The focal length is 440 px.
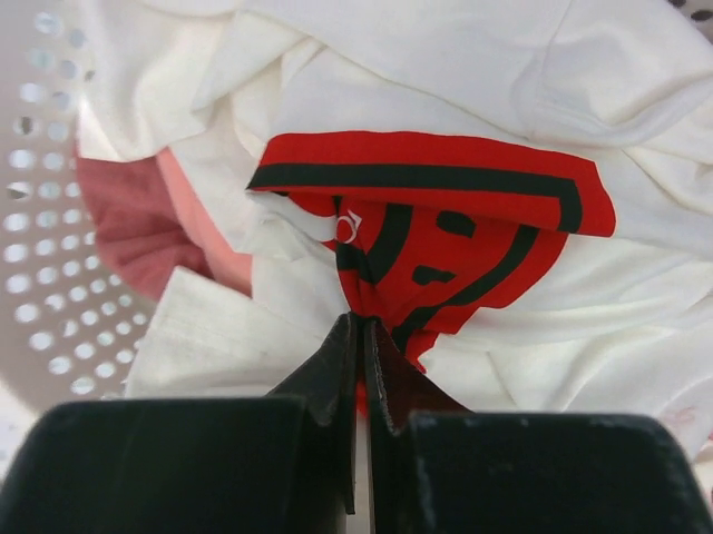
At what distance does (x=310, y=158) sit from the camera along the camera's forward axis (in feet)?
0.440

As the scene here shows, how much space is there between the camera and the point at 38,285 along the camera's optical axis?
0.561 feet

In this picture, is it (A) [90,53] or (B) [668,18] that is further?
(A) [90,53]

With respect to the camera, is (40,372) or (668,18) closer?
(668,18)

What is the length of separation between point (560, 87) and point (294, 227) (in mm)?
95

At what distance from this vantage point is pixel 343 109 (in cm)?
13.6

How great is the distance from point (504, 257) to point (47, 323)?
17.7cm

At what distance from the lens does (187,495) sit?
3.0 centimetres

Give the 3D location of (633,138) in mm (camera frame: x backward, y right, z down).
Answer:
(-133, 82, -42)

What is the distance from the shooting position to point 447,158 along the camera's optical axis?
132 mm

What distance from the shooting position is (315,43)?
0.139 metres

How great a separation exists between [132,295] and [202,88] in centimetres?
11.0

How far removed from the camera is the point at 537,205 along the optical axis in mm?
130

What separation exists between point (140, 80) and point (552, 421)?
0.172 meters

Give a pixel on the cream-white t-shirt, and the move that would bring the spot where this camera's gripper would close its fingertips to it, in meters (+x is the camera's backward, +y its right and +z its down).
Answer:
(446, 67), offset (0.015, 0.026, -0.082)

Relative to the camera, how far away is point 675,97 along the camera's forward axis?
13.1 cm

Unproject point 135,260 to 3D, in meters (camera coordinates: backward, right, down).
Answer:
(-0.179, -0.095, -0.005)
